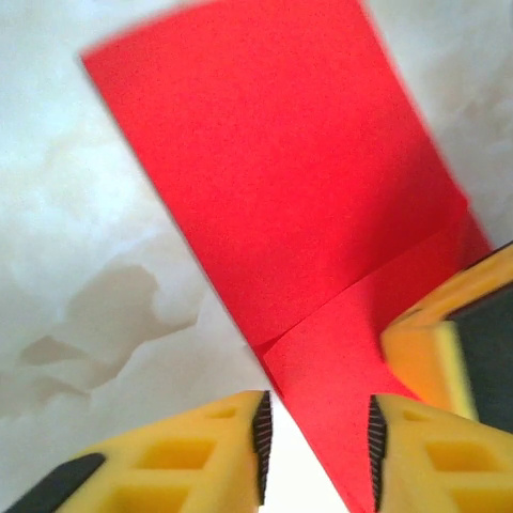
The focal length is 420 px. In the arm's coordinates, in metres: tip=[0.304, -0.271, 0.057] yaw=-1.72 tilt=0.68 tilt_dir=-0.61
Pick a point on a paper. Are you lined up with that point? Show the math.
Paper: pixel (283, 182)
Where the gripper would land if lowered vertically: (276, 385)
Offset right in the image ≈ 0.001 m
Offset up in the image ≈ 0.066 m
Image right, in the arm's axes = (cos(yaw), sin(yaw)) = (cos(-1.72), sin(-1.72)) = (-0.149, -0.989)
Image up, in the arm's axes = (-sin(yaw), cos(yaw)) = (0.989, -0.149)
Move = offset right × image right + offset up × image up = 0.001 × (-0.149, -0.989) + 0.066 × (0.989, -0.149) = (0.065, -0.011) m
New position = tip + move = (0.304, -0.271) + (0.065, -0.011) = (0.369, -0.282) m
Length of the move = √(0.065² + (-0.011)²) = 0.066 m
Lined up (within 0.02 m)? 0.066 ≥ 0.02, so no
